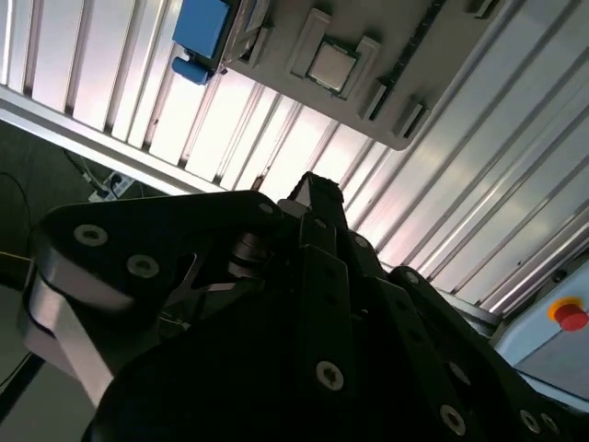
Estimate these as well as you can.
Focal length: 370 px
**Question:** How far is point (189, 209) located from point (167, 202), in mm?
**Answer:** roughly 6 mm

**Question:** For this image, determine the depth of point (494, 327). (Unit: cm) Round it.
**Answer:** roughly 48 cm

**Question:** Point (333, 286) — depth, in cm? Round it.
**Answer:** roughly 9 cm

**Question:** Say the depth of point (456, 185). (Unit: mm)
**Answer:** roughly 381 mm

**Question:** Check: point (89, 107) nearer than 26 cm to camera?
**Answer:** no

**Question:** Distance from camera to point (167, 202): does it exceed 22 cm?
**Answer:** no

